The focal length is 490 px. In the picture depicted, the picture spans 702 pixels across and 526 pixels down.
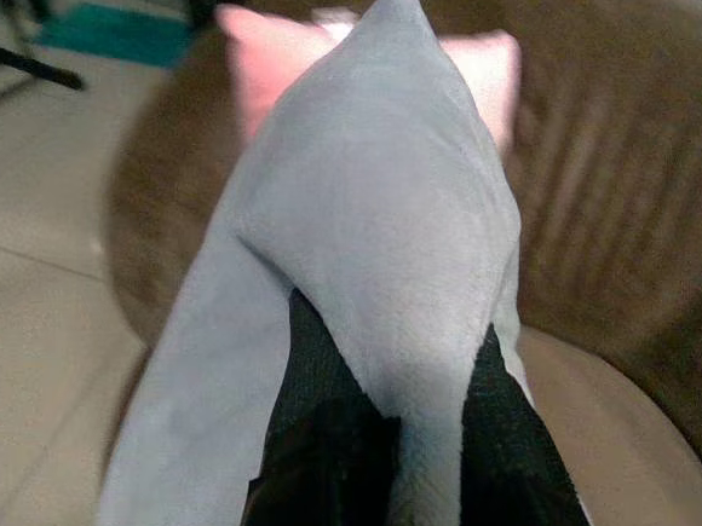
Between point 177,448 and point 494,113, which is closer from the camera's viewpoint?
point 177,448

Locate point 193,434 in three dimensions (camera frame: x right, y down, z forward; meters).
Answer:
(-0.036, 0.039, 0.112)

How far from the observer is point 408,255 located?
64 millimetres

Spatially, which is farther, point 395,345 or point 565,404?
point 565,404

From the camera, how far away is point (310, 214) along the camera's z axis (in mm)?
80

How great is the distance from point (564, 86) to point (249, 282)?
0.513 m

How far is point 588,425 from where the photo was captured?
0.548 m

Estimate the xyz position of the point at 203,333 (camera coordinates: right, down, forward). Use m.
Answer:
(-0.036, 0.017, 0.119)

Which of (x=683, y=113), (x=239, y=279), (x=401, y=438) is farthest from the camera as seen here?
(x=683, y=113)

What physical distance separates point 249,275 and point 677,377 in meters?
0.593

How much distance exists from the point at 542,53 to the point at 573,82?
44mm

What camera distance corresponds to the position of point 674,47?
0.502 meters

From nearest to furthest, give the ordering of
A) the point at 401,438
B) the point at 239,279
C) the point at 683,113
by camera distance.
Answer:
the point at 401,438 < the point at 239,279 < the point at 683,113

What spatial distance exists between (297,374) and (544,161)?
53.5cm

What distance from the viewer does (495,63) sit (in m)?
0.488

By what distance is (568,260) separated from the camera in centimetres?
56.5

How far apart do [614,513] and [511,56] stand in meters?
0.469

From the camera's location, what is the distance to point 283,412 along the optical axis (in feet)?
0.201

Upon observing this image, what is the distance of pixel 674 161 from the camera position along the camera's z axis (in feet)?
1.659

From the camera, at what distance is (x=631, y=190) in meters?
0.524

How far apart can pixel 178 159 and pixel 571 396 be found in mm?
496

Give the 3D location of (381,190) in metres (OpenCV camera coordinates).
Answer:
(0.004, -0.011, 0.072)
